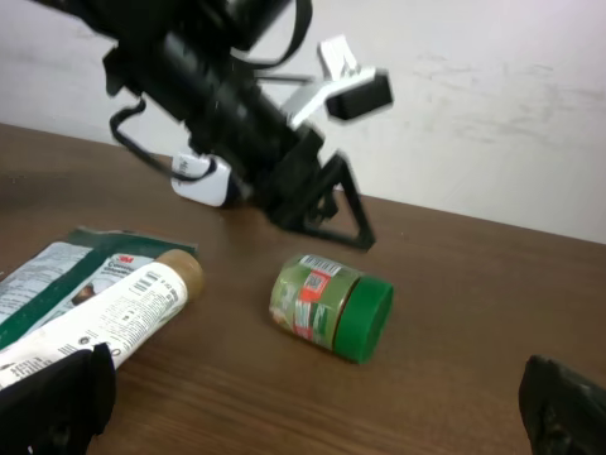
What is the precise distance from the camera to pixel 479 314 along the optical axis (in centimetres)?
40.6

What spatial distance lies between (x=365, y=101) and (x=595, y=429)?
261 mm

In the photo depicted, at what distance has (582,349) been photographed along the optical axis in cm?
37.4

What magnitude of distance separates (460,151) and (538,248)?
0.550 ft

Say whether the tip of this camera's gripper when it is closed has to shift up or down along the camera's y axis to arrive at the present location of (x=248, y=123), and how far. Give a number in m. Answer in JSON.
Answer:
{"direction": "up", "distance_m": 0.104}

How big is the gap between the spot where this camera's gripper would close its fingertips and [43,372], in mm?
53

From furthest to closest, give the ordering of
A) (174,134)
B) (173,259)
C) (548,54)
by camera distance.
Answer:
(174,134) → (548,54) → (173,259)

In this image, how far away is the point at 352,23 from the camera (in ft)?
1.78

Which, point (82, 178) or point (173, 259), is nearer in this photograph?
point (173, 259)

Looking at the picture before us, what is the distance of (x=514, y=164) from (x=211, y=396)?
0.50m

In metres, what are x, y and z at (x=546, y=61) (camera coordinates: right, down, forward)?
(0.304, -0.207, 0.504)

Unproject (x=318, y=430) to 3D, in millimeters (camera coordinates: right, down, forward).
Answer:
(11, 138, 279)

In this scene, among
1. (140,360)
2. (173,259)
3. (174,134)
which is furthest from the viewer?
(174,134)

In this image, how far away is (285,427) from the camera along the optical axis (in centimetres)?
27.7

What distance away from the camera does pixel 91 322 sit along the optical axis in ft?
0.92

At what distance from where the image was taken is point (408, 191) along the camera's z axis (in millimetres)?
619

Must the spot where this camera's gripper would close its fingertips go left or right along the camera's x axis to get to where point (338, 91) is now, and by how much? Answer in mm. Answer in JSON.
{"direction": "right", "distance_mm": 25}

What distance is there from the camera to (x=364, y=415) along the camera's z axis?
0.29 metres

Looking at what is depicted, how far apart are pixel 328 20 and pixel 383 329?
41.1cm

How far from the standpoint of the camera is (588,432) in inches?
2.77

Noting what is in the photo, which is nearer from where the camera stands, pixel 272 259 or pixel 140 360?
pixel 140 360

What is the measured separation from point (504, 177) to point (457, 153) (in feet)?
0.24

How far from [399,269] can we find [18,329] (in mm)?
361

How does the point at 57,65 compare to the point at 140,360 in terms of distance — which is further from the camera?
the point at 57,65

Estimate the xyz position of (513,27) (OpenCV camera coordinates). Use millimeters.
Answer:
(259, -247, 498)

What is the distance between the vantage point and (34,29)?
0.66m

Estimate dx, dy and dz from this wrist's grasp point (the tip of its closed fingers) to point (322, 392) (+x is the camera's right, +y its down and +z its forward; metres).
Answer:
(0.014, 0.089, 0.211)
